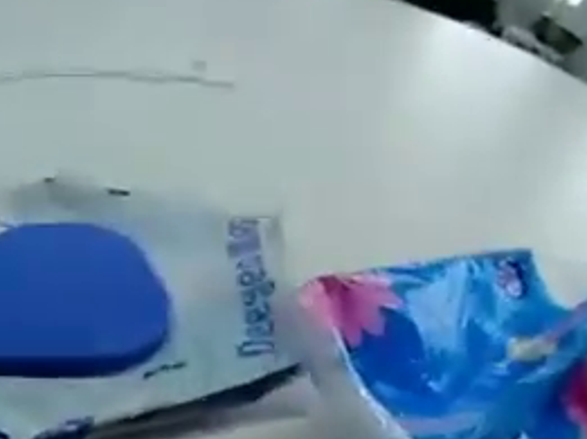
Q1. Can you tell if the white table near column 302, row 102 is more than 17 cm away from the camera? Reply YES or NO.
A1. YES

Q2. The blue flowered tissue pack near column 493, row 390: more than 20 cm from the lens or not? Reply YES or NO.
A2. NO

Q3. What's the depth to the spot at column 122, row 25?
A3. The camera sees the spot at column 122, row 25 at a depth of 45.7 cm.

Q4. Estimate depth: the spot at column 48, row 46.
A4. Relative to the camera, the spot at column 48, row 46 sits at a depth of 39.4 cm.

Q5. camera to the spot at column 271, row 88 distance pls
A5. The distance from the camera to the spot at column 271, row 88 comes out to 40.1 cm.

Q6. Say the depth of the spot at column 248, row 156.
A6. From where the picture was taken, the spot at column 248, row 156 is about 31.2 cm away.

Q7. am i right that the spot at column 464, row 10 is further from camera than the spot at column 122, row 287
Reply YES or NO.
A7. YES

